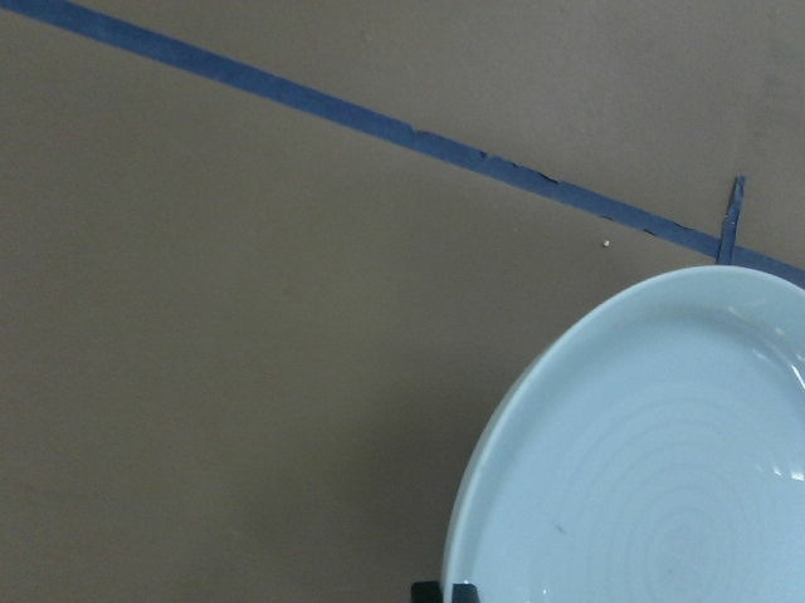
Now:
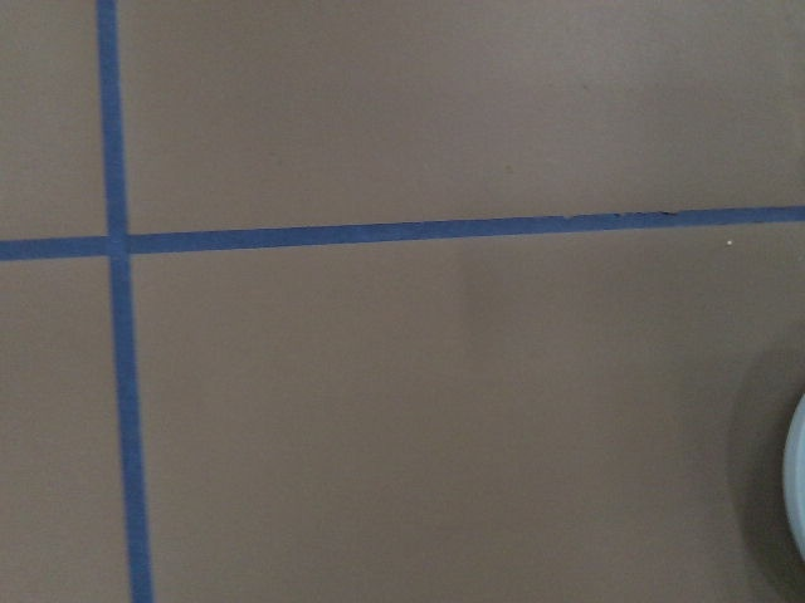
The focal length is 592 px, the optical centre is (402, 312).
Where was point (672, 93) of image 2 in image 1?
[606, 35]
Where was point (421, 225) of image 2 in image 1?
[202, 54]
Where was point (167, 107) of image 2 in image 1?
out of view
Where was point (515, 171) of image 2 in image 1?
[367, 39]
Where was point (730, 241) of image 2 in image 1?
[607, 242]
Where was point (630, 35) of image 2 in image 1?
out of view
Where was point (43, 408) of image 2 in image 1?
out of view
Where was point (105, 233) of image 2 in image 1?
out of view
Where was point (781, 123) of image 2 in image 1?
[717, 129]
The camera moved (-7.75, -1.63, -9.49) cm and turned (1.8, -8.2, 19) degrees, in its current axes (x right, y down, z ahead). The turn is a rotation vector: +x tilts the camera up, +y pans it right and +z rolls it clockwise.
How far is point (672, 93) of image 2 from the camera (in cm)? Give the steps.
In image 1: (606, 35)
Lens distortion: small
With the camera's turn undone = (606, 35) rotated by (-1.8, 8.2, -19) degrees = (596, -23)
Disparity in y = -23 - 93 = -116 px
Pixels from centre = -23 - 312 = -335 px
Depth = (focal length * move down - pixels from centre * move ahead) / disparity = (592 * (-1.63) - (-335) * (-9.49)) / (-116) = (-964.96 - 3179.15) / (-116) = -4144.11 / (-116) = 35.7 cm
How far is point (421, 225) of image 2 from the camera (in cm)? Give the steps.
In image 1: (202, 54)
Lens distortion: small
With the camera's turn undone = (202, 54) rotated by (-1.8, 8.2, -19) degrees = (228, 147)
Disparity in x = 228 - 421 = -193 px
Pixels from centre = 228 - 402 = -174 px
Depth = (focal length * move right - pixels from centre * move ahead) / disparity = (592 * (-7.75) - (-174) * (-9.49)) / (-193) = (-4588 - 1651.26) / (-193) = -6239.26 / (-193) = 32.3 cm
